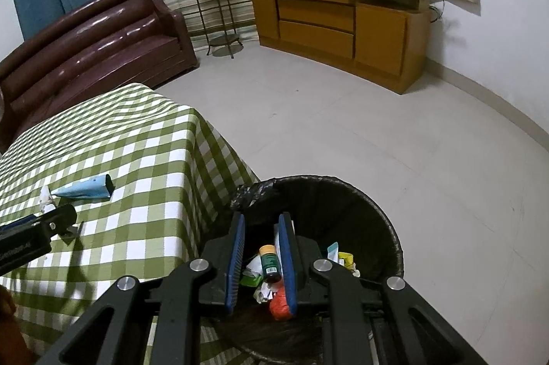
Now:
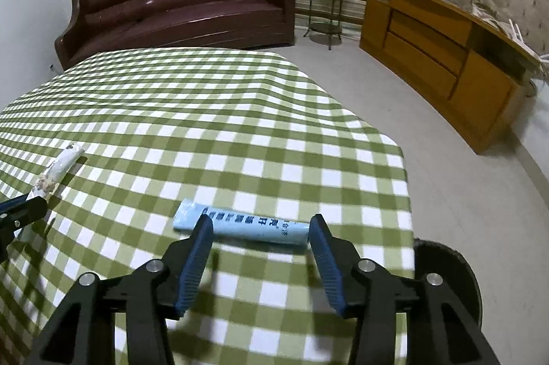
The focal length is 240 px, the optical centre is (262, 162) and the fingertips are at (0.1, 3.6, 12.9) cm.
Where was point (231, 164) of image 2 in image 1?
[79, 166]
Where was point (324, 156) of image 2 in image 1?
[128, 138]
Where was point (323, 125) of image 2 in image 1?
[141, 119]
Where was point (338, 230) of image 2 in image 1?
[125, 178]
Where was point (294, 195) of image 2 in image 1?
[107, 168]
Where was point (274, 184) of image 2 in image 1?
[98, 167]
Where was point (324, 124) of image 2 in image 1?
[143, 118]
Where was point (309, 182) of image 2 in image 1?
[116, 157]
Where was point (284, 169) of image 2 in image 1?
[104, 156]
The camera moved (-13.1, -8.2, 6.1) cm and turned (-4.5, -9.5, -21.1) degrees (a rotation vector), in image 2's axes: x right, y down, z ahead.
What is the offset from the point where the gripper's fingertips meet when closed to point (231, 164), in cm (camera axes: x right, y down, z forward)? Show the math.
Same point in image 1: (79, 166)
Lens distortion: too large to triangulate
Depth by eye: about 17.9 cm
Right of the camera = (x - centre x) * depth / focal length = (231 - 262) * 17.9 / 240 = -2.3 cm
Down from the camera = (y - centre y) * depth / focal length = (164 - 162) * 17.9 / 240 = 0.1 cm
From the fingertips = (right, down, depth) - fingertips = (-2.3, 0.1, 17.9) - (0.1, 3.6, 12.9) = (-2.4, -3.5, 5.0) cm
Between the fingers? no
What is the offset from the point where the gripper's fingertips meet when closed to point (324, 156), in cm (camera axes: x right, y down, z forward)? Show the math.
Same point in image 1: (128, 138)
Lens distortion: too large to triangulate
Depth by eye: about 18.1 cm
Right of the camera: about 4.9 cm
Down from the camera: about -0.4 cm
From the fingertips = (right, down, depth) - fingertips = (4.9, -0.4, 18.1) - (0.1, 3.6, 12.9) = (4.8, -4.0, 5.2) cm
Between the fingers? no
